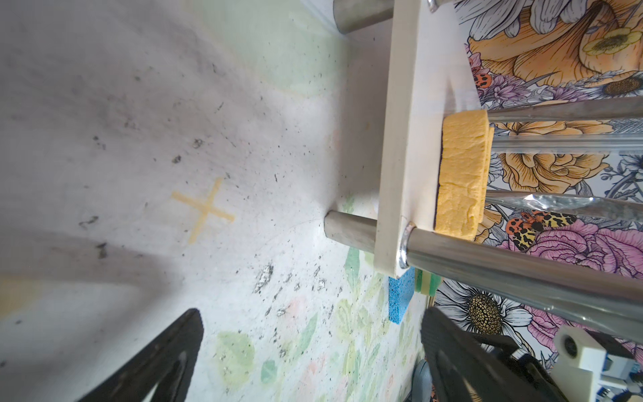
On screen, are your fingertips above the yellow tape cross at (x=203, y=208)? no
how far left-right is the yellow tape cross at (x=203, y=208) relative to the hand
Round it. 5 centimetres to the left
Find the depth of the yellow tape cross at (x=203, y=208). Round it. 11 centimetres
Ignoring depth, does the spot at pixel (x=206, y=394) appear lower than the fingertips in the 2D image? yes
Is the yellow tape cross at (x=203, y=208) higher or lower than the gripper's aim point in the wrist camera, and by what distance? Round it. 3 centimetres up
